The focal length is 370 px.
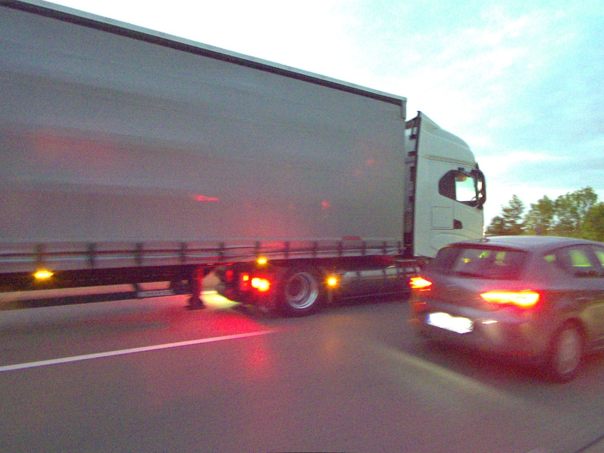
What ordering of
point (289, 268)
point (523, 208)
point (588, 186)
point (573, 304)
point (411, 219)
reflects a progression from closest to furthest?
point (573, 304) → point (289, 268) → point (411, 219) → point (523, 208) → point (588, 186)

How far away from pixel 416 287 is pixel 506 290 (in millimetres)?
978

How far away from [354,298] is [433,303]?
0.61 metres

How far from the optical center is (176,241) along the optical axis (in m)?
5.23

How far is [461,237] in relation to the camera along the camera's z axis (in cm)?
376

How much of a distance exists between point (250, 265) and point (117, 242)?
77.0 inches

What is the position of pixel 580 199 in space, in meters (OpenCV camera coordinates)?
(47.45, -4.34, 62.02)

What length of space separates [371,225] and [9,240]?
5.37 m

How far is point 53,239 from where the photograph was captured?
4.55m

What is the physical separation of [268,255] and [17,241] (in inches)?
124

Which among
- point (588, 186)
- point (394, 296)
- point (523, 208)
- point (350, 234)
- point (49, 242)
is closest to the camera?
point (394, 296)

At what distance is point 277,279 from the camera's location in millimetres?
6104

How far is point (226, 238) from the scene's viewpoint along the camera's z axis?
555 centimetres

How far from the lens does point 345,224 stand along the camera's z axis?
7703 mm

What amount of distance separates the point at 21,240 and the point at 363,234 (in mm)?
5061

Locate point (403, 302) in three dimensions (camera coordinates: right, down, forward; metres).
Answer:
(0.76, 0.54, 2.75)

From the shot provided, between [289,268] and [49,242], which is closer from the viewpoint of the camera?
[49,242]

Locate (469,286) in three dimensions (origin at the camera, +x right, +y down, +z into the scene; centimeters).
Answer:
(144, 49, 314)

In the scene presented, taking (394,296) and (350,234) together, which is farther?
(350,234)

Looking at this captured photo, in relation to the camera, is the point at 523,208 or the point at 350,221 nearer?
the point at 350,221

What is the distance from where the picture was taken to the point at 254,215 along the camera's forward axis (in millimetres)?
5751

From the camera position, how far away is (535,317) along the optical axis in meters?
3.33

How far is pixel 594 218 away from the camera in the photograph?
66919 millimetres
